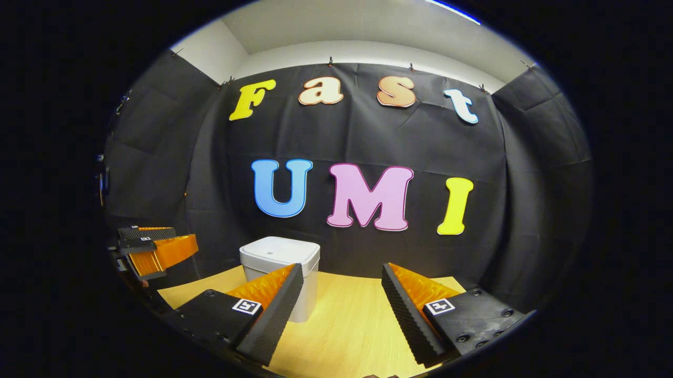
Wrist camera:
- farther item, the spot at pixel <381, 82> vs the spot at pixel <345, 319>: The spot at pixel <381, 82>.
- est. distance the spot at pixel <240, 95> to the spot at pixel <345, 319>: 1.44 metres.
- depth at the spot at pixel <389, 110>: 0.69 metres.
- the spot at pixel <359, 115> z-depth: 0.71 metres.
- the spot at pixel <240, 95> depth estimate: 0.75 metres.
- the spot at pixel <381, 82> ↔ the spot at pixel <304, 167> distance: 0.66 metres.
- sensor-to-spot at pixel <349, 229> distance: 0.77 metres.
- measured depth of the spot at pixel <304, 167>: 0.76 metres.
